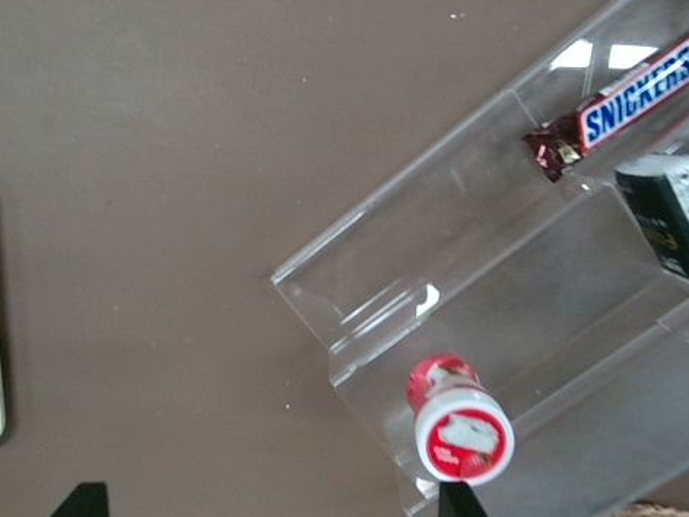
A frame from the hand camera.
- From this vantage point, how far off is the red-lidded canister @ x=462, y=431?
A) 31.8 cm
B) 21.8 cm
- A) 31.8 cm
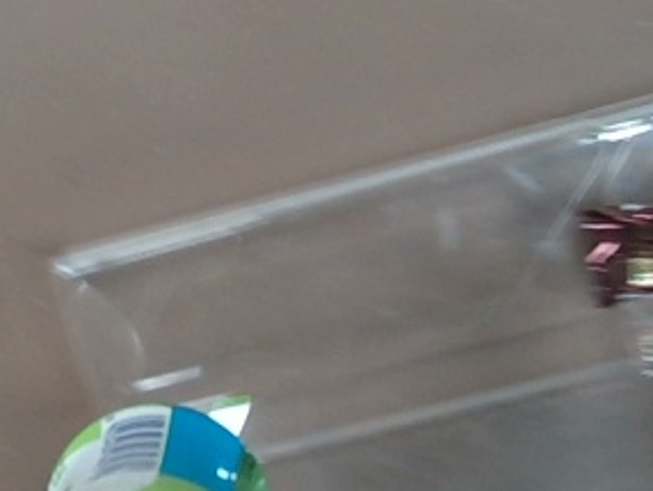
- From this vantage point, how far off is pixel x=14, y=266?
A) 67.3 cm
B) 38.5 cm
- B) 38.5 cm
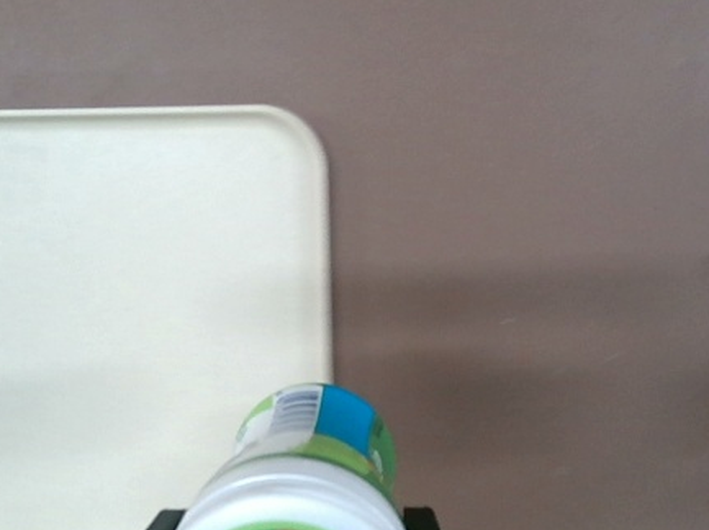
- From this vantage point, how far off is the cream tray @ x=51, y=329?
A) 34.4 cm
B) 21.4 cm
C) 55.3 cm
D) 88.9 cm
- A) 34.4 cm
